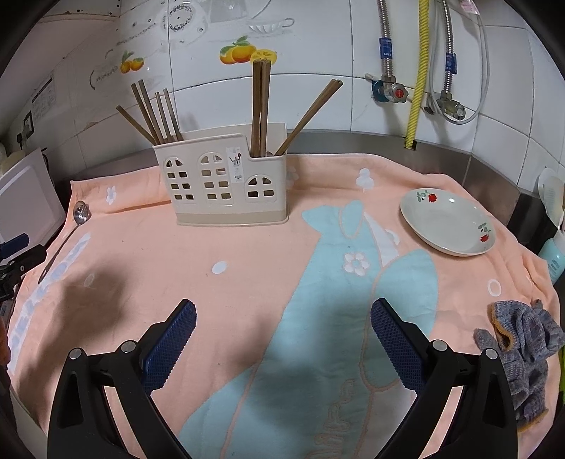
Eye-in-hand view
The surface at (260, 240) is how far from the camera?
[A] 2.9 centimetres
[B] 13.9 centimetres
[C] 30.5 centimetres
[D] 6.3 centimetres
C
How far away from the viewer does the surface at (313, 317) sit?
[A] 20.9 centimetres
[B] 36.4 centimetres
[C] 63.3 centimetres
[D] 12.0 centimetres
A
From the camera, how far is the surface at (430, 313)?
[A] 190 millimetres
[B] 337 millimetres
A
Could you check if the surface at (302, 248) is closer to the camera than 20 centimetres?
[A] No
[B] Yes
A
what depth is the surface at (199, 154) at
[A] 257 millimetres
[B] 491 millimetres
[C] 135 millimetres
A
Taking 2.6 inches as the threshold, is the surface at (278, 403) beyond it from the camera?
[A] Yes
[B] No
A
